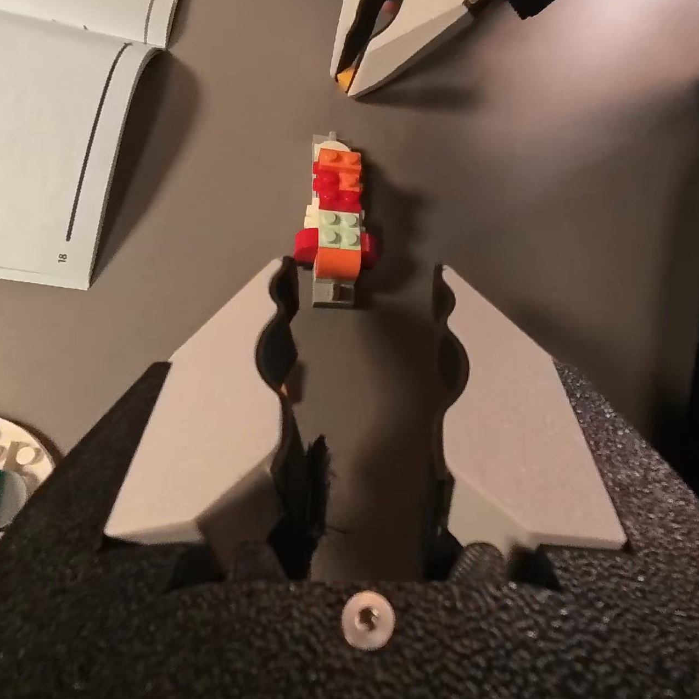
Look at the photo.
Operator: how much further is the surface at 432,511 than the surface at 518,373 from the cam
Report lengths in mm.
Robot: 70 millimetres
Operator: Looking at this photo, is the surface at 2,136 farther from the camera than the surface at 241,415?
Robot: yes
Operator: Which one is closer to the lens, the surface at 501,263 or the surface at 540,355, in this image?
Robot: the surface at 540,355
